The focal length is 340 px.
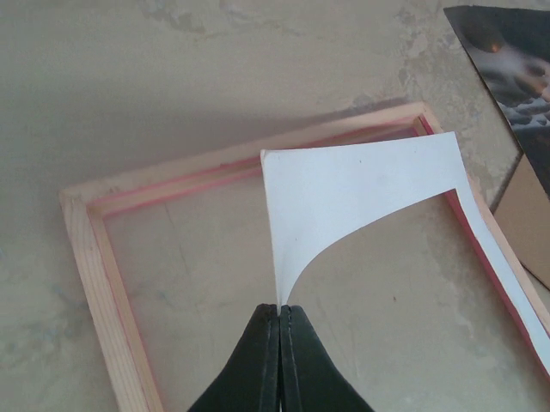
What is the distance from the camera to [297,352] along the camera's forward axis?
0.213 ft

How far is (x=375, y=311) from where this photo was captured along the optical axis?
0.872 ft

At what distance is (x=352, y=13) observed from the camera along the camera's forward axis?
0.381 metres

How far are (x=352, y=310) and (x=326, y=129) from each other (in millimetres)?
153

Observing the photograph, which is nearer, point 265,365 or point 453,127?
point 265,365

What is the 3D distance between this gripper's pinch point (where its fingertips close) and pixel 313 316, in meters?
0.164

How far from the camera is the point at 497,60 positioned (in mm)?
427

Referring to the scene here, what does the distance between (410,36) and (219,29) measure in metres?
0.231

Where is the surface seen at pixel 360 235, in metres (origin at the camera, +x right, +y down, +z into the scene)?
(0.071, 0.024, 0.284)

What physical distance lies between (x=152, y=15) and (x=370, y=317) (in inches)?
12.72

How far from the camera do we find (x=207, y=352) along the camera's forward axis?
222mm

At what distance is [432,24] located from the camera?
1.371 ft

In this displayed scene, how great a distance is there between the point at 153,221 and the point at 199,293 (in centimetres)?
6.1

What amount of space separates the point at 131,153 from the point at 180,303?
118mm

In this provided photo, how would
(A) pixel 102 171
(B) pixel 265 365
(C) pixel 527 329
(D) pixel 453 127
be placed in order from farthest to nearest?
1. (D) pixel 453 127
2. (C) pixel 527 329
3. (A) pixel 102 171
4. (B) pixel 265 365

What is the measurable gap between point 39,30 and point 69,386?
0.870ft

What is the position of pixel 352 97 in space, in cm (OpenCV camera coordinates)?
(7.7, -11.0, 33.7)

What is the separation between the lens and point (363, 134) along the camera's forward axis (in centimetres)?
31.4

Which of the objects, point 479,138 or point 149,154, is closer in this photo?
point 149,154

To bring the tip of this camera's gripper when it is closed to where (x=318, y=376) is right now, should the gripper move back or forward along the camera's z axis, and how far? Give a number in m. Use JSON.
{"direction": "back", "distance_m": 0.039}

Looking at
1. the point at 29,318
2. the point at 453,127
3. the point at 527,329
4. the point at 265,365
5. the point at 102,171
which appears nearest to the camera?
the point at 265,365

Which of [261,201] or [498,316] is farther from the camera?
[498,316]

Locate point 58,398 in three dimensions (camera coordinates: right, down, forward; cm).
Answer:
(-12.6, 11.1, 19.2)

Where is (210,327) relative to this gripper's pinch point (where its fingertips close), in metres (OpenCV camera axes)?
(-0.046, 0.048, 0.132)

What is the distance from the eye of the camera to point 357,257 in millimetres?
277

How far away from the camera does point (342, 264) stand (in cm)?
27.1

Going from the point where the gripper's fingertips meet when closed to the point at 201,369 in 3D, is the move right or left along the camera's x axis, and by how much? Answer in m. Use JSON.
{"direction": "left", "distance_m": 0.050}
